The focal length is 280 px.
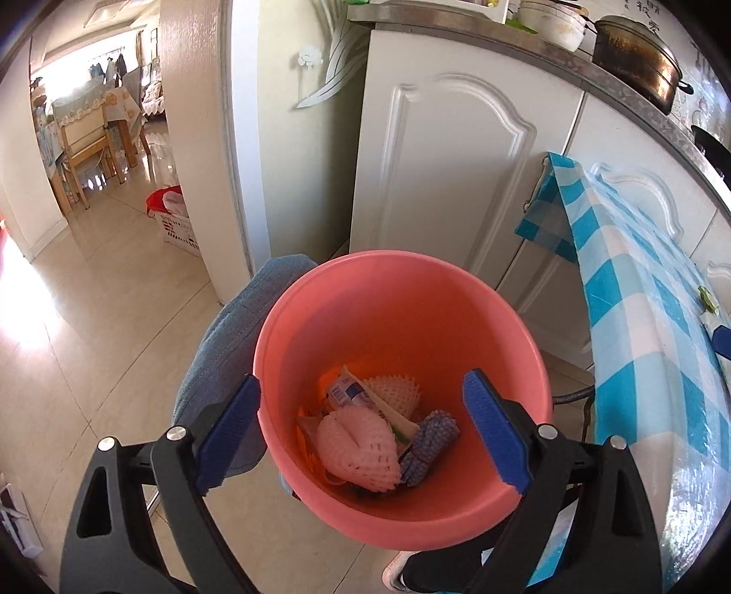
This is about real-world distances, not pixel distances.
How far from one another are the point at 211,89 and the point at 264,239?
304 millimetres

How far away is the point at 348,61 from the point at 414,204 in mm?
374

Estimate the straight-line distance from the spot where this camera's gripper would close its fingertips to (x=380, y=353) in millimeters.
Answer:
212

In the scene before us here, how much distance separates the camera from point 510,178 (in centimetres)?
45.0

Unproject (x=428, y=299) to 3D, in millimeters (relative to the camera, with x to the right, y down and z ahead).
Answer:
(64, 1, 263)

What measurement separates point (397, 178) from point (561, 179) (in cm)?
34.4

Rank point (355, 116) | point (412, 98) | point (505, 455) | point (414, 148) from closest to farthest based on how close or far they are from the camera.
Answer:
point (505, 455) → point (412, 98) → point (414, 148) → point (355, 116)

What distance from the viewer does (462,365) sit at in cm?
28.1

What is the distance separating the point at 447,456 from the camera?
0.269 m

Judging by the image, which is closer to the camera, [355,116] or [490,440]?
[490,440]

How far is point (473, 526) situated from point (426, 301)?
20.0 centimetres

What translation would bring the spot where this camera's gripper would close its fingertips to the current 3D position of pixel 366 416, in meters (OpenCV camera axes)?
(0.005, 0.078, 0.119)

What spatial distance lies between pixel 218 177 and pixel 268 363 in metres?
0.383

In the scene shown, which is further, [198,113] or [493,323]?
[198,113]

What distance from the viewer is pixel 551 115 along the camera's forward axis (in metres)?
0.326

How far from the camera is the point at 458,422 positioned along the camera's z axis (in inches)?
11.37

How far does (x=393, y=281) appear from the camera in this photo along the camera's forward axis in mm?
259

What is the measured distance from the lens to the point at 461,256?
628mm

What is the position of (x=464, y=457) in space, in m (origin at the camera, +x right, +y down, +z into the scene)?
(0.105, 0.161, 0.238)

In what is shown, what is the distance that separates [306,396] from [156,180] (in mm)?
1994

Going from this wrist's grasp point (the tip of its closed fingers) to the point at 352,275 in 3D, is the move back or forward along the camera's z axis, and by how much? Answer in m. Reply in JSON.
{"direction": "forward", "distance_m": 0.112}

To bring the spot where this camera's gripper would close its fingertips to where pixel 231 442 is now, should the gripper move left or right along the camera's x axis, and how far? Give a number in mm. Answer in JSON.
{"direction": "left", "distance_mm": 44}

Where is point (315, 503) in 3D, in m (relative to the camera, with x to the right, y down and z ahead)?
(-0.023, 0.102, 0.111)

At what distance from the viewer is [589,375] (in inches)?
27.36

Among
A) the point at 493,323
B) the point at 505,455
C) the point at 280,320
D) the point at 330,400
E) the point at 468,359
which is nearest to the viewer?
the point at 505,455

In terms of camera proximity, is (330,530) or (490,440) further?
(330,530)

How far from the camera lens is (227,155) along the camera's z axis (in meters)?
0.352
